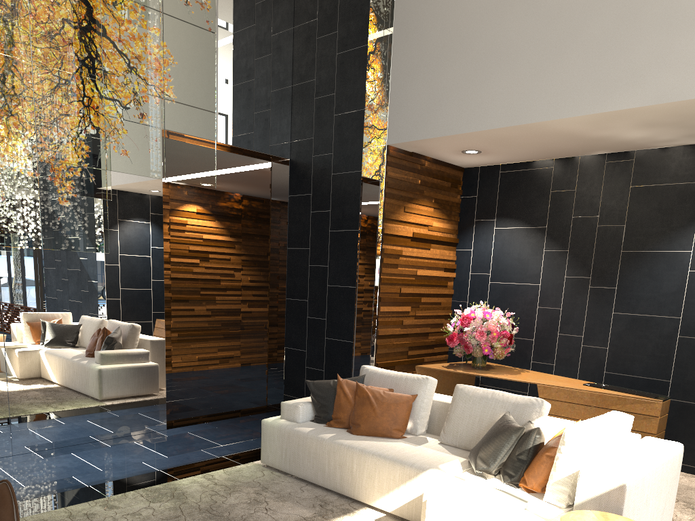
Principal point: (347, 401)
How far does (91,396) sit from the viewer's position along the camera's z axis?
5230mm

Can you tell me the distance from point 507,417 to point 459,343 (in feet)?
6.86

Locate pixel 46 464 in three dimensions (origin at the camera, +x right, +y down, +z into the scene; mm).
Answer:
(-2401, 505, 4668)

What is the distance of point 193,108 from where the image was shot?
14.7ft

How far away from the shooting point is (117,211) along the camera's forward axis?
5.11 m

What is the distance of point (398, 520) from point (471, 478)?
642mm

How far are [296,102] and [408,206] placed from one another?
1.72 m

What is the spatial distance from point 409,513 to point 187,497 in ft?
5.10

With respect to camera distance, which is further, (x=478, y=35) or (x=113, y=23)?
(x=478, y=35)

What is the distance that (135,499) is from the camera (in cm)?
402

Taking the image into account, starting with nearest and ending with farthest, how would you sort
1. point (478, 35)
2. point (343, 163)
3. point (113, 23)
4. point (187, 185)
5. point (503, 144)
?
1. point (113, 23)
2. point (478, 35)
3. point (503, 144)
4. point (343, 163)
5. point (187, 185)

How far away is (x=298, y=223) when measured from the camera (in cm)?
640

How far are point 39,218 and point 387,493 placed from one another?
2.91 meters

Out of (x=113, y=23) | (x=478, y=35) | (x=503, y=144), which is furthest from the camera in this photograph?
(x=503, y=144)

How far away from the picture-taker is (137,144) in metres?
4.21

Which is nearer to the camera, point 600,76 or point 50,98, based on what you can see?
point 50,98

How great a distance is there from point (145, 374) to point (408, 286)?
2.76m

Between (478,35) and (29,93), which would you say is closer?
(29,93)

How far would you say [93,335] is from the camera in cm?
514

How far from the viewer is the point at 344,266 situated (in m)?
6.01

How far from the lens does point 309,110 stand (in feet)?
20.0

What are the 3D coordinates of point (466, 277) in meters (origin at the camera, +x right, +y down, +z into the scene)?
(1.32, -1.38, 6.51)

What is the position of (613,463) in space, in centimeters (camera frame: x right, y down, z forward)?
(139, 33, 306)
